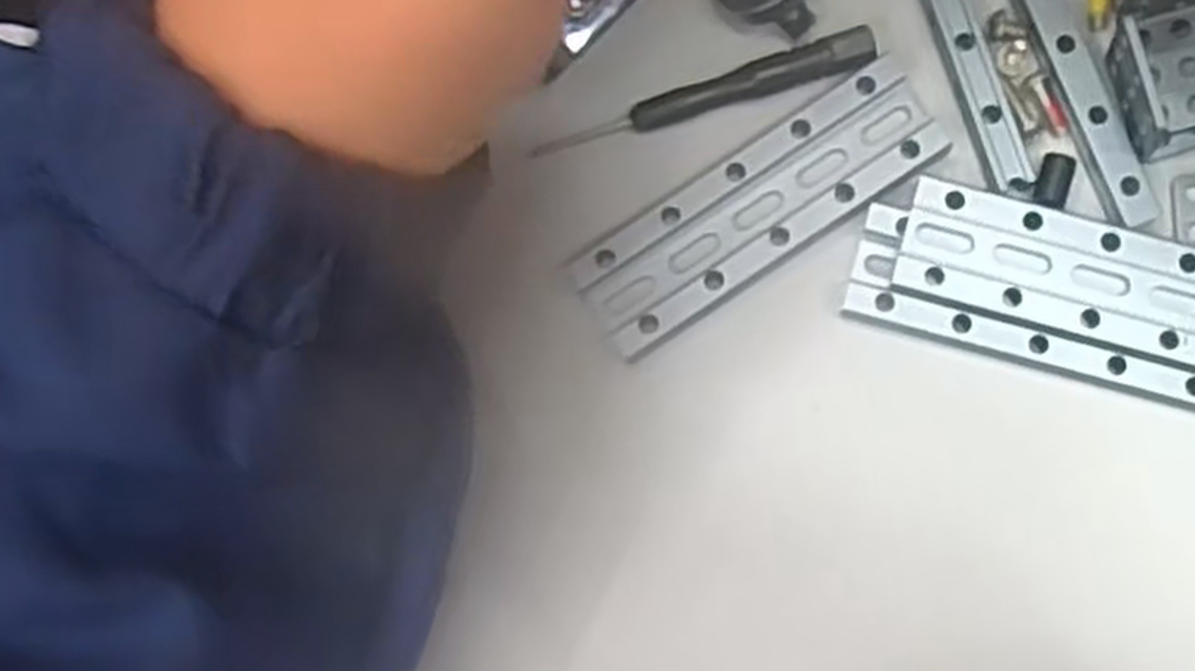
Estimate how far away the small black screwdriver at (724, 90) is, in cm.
24.2
